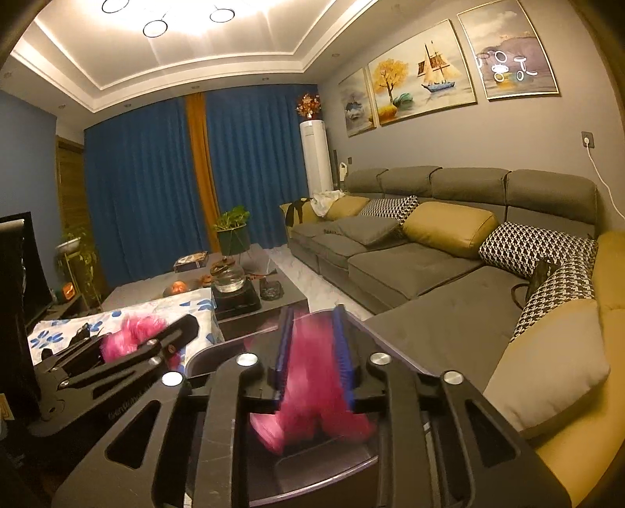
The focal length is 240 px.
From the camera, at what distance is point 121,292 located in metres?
2.43

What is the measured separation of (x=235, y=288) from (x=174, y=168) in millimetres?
2595

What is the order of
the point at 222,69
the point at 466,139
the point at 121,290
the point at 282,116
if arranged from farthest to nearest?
the point at 282,116 > the point at 121,290 > the point at 222,69 > the point at 466,139

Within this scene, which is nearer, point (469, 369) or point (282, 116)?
point (469, 369)

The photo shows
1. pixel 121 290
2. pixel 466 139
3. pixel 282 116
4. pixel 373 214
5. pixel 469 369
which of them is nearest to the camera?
pixel 469 369

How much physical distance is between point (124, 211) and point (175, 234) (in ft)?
2.78

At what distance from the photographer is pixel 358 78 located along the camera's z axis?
7.200 feet

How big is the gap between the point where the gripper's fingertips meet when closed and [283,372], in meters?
0.05

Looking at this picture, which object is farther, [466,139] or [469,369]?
[466,139]

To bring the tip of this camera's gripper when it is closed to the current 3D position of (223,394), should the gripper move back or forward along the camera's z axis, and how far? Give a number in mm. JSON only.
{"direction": "back", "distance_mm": 67}

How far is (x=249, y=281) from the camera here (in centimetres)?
103.3

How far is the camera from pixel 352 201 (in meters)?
2.34

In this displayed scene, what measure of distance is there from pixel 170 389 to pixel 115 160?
365.2 centimetres

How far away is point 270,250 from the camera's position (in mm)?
3374

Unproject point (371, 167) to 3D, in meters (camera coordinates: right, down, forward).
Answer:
(0.699, -0.996, 2.562)

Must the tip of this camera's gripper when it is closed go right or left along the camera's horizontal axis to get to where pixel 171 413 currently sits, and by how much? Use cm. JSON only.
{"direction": "left", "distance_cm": 4.2}

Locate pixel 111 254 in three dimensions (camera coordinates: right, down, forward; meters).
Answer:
(-2.774, -0.012, 2.519)

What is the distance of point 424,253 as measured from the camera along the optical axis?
4.333 ft

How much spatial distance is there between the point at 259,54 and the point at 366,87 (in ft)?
4.53

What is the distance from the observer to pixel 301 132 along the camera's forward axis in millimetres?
3041

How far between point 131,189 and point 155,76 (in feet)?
5.03

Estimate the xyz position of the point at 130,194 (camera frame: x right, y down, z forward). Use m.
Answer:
(-2.395, -0.809, 2.494)

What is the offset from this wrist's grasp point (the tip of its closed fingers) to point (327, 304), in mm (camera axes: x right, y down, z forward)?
(123, 313, 1578)

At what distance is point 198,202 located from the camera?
9.572ft

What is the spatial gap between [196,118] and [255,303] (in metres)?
2.90

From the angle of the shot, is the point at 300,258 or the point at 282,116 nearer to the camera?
the point at 300,258

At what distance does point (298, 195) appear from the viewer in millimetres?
3408
